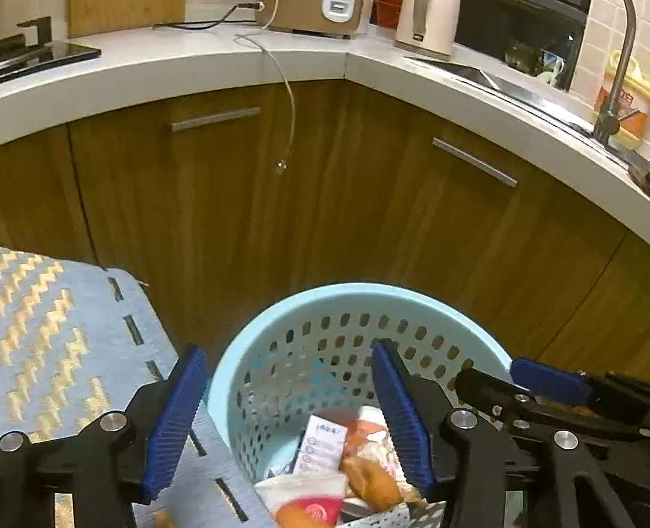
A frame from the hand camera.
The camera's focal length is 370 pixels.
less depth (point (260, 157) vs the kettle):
point (260, 157)
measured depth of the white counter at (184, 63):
358 mm
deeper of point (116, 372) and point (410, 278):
point (410, 278)
